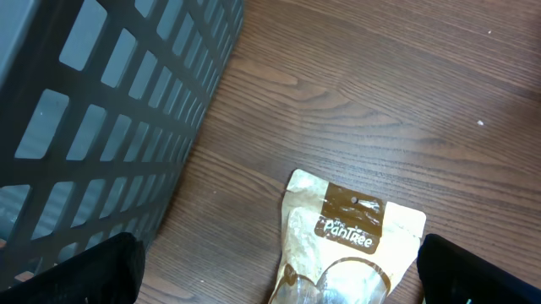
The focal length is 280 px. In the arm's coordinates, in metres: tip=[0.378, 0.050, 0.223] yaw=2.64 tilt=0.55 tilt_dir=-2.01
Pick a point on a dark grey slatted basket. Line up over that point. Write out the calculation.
Dark grey slatted basket: at (113, 63)
Spot straight below the gripper: (277, 200)
Offset right in the image ≈ -0.072 m
Offset up in the image ≈ 0.076 m
Image right, in the arm's axes = (cos(yaw), sin(yaw)) = (cos(2.64), sin(2.64)) = (-0.877, 0.481)
Image up, in the arm's axes = (-sin(yaw), cos(yaw)) = (-0.481, -0.877)
Move = offset right × image right + offset up × image up = -0.072 × (-0.877, 0.481) + 0.076 × (-0.481, -0.877) = (0.027, -0.101) m
Goal = tip + move = (0.378, 0.050) + (0.027, -0.101) = (0.405, -0.051) m
Length of the move = √(0.027² + (-0.101)²) = 0.105 m
Lined up already (within 0.02 m)? 0.105 ≥ 0.02, so no
